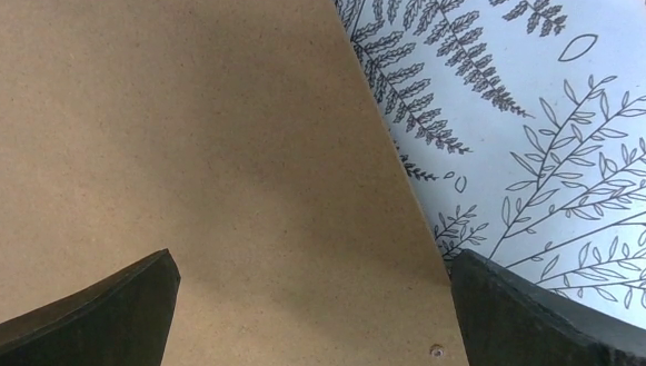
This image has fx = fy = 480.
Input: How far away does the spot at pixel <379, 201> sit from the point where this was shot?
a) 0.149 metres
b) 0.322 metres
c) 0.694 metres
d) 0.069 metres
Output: a
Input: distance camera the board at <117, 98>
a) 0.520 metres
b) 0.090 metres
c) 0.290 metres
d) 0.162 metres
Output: d
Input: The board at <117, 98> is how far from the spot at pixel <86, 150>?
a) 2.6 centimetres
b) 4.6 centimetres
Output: a
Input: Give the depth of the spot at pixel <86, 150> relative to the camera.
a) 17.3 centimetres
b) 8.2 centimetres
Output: a
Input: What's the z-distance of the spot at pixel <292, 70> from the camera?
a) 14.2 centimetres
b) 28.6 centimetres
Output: a
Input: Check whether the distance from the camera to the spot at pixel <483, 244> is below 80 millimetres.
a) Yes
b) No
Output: b
